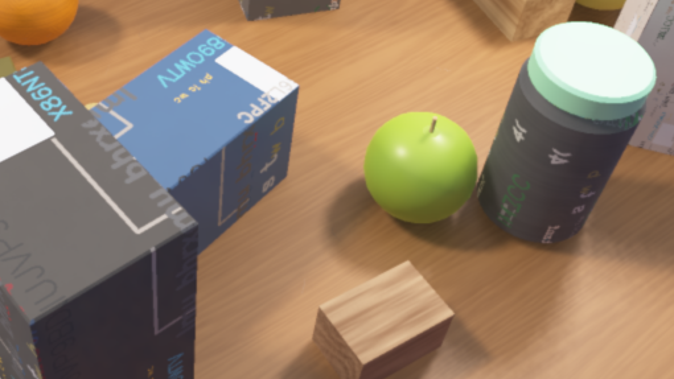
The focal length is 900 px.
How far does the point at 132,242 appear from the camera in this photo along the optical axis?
275mm

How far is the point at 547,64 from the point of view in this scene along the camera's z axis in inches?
17.07

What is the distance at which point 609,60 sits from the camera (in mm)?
441

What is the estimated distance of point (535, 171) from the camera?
46.3 cm

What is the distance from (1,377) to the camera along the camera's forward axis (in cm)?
33.8

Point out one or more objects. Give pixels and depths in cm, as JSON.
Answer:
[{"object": "jar", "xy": [564, 131], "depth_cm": 43.8}, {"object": "box", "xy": [58, 276], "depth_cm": 26.3}]

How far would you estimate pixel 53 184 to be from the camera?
0.285 m

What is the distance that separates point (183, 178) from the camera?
16.11 inches
